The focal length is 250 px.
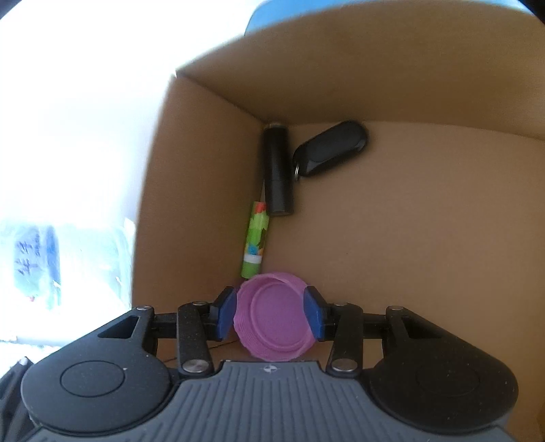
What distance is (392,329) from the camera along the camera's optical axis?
7.0cm

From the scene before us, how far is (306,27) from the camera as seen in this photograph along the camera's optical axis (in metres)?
0.08

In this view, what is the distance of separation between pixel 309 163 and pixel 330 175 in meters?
0.02

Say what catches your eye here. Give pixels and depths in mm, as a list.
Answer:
- green tube [254,249]: 205 mm
- black key fob [330,147]: 170 mm
- black cylinder [278,170]: 190 mm

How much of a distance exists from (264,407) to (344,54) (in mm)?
139

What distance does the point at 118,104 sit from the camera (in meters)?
0.48

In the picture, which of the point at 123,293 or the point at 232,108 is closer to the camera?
the point at 232,108

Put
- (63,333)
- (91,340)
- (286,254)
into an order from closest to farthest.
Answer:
(91,340) → (286,254) → (63,333)

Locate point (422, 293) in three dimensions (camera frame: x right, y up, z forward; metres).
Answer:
(0.100, -0.040, 0.142)

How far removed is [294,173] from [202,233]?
82 mm

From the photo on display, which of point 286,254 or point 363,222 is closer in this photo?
point 363,222

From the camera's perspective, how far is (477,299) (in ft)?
0.39

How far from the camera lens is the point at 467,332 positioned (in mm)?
120

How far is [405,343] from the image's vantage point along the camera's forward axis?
6.2 cm

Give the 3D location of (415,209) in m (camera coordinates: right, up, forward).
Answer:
(0.096, 0.015, 0.149)

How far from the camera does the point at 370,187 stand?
167mm

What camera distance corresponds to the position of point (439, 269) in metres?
0.14

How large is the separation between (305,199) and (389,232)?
6.9cm
